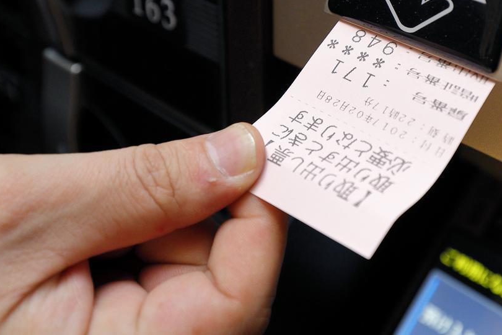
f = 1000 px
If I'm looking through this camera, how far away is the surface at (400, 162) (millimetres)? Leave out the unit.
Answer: 318
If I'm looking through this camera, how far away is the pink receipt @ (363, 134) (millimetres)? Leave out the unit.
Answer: 328
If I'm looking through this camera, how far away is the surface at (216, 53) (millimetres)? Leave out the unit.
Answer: 419
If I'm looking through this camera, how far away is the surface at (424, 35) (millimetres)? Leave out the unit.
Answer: 325
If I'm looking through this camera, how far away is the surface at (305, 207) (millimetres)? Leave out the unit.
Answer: 319
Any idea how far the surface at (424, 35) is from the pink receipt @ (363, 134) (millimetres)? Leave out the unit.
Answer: 38
